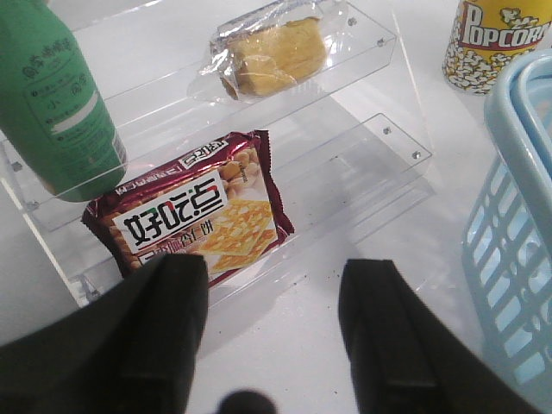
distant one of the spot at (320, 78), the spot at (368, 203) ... the spot at (368, 203)
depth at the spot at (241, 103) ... 14.2 inches
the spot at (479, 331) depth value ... 14.2 inches
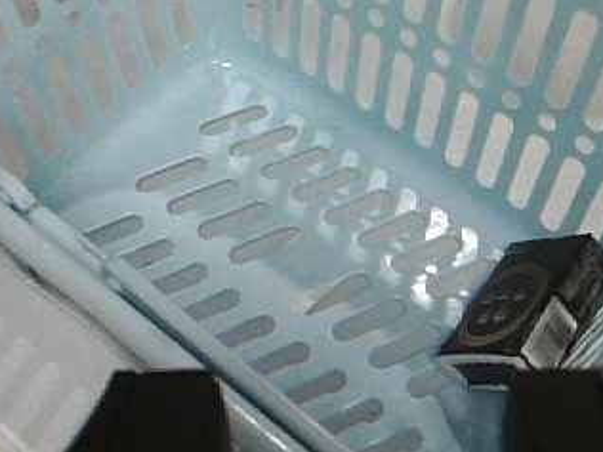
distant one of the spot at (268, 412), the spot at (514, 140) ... the spot at (514, 140)
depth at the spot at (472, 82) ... 16.5 inches
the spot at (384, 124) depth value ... 19.1 inches
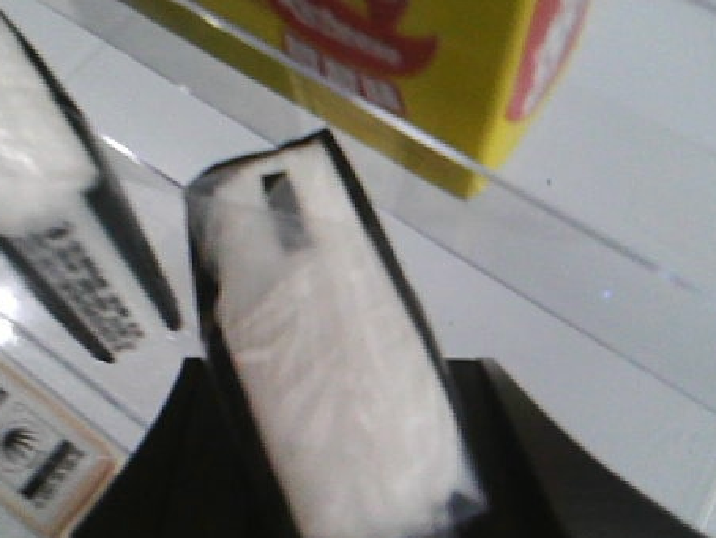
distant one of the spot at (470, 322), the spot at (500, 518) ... the spot at (470, 322)
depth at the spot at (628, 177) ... 13.2 inches
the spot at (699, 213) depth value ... 13.0 inches
